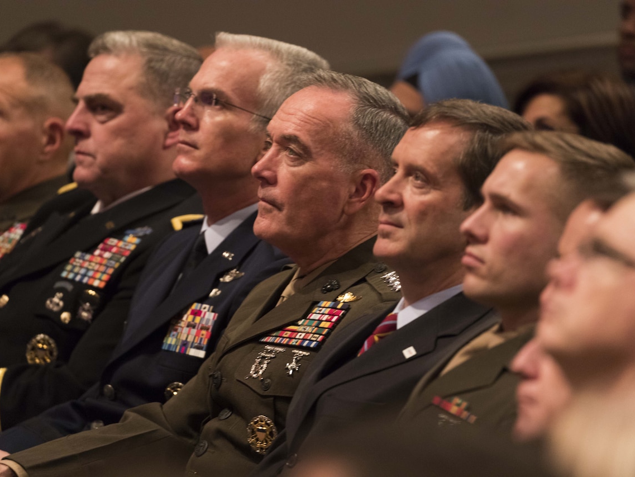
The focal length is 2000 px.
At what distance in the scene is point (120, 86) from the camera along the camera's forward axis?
7.04 meters

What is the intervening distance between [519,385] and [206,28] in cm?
910

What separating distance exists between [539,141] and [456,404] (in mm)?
456

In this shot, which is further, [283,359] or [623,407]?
[283,359]

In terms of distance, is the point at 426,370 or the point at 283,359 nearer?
the point at 426,370

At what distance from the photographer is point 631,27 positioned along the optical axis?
28.2 ft

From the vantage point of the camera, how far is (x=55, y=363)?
234 inches

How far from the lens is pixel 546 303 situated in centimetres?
278

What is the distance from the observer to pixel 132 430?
15.9ft

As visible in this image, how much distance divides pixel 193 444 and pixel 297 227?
0.60m

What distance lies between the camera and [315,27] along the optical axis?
1163 centimetres

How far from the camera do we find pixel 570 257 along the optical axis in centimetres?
279

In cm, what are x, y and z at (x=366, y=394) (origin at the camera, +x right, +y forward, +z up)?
(9, 377, -29)

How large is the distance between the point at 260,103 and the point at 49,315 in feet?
3.10

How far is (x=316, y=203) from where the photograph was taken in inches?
195

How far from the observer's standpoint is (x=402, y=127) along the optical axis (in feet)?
16.9

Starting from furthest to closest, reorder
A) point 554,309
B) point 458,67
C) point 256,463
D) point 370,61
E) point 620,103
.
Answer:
1. point 370,61
2. point 458,67
3. point 620,103
4. point 256,463
5. point 554,309

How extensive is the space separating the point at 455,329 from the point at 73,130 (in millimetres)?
3499

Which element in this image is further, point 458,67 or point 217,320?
point 458,67

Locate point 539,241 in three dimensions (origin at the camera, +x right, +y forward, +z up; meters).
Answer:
(0.36, 3.19, -0.01)

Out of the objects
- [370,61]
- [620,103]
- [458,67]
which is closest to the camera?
[620,103]

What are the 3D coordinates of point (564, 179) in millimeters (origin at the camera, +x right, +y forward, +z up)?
(396, 3199, 95)

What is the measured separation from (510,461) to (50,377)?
4.19 m
